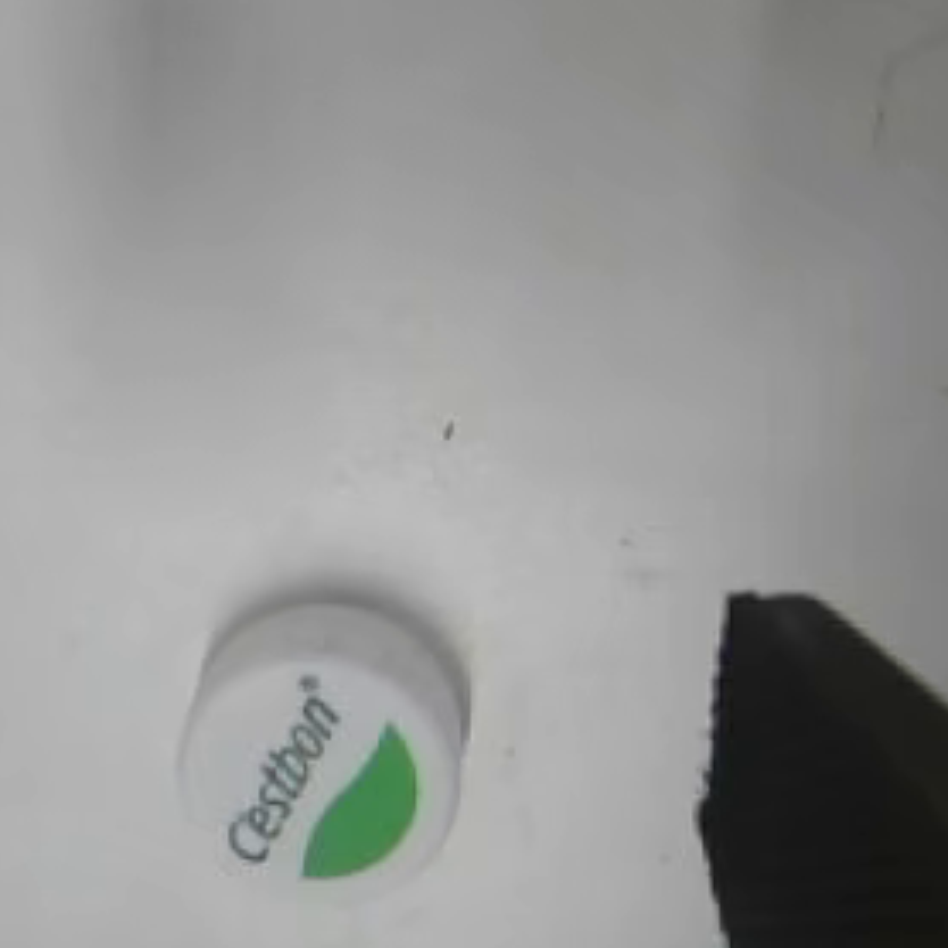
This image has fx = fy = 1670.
| object width the white cap | 1.2 in |
| depth at the white cap | 7.3 in |
